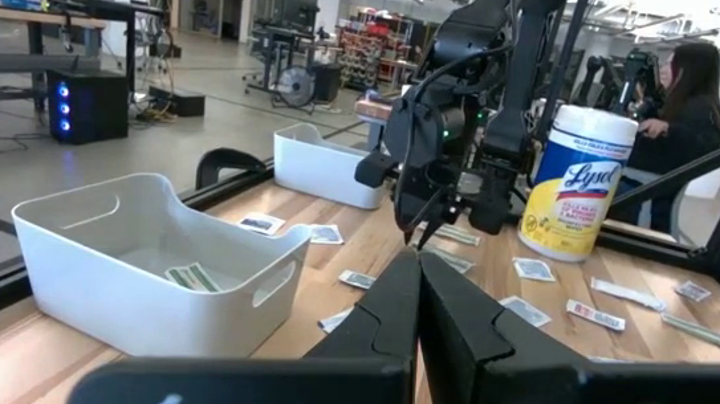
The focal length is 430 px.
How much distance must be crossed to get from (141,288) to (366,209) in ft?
1.369

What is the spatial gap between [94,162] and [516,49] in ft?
9.788

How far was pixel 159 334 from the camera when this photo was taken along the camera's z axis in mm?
293

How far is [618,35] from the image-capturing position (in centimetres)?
398.3

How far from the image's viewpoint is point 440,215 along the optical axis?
0.481 m

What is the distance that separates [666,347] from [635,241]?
29.9cm

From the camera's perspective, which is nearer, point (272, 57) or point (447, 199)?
point (447, 199)

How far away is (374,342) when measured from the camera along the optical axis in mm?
63

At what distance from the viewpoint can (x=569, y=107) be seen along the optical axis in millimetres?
573

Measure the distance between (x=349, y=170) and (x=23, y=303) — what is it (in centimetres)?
41.8

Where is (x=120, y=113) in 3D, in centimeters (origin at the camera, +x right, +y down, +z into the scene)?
(-180.2, -66.9, 332.4)

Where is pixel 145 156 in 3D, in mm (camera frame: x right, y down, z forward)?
(-1512, -318, 3112)

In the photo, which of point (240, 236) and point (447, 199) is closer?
point (240, 236)

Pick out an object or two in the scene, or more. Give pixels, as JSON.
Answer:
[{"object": "person", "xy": [680, 86]}]

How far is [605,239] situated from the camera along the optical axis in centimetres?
69.6

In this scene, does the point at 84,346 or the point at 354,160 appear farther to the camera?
the point at 354,160

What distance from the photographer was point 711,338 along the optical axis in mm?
474

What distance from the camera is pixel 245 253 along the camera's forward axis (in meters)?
0.412
